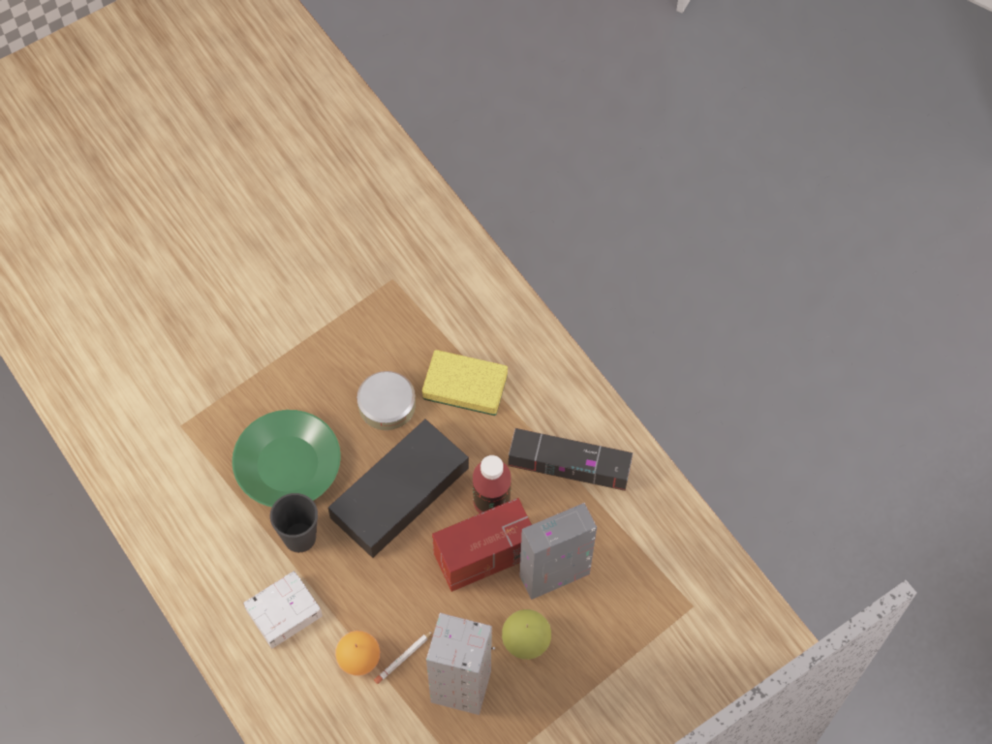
1. Roughly how far is the box @ (557, 550) from the cup @ (295, 521) in the actual scene? Reply in plain English.
The real-world distance between the box @ (557, 550) and the cup @ (295, 521) is approximately 0.41 m.
2. Distance between the can @ (387, 400) and the spot at pixel (500, 556) please
Reply in plain English.
distance from the can @ (387, 400) to the spot at pixel (500, 556) is roughly 0.30 m
3. How far does the camera sit from the cup @ (295, 521)? Reply in plain English.
The distance between the lens and the cup @ (295, 521) is 2.39 m.
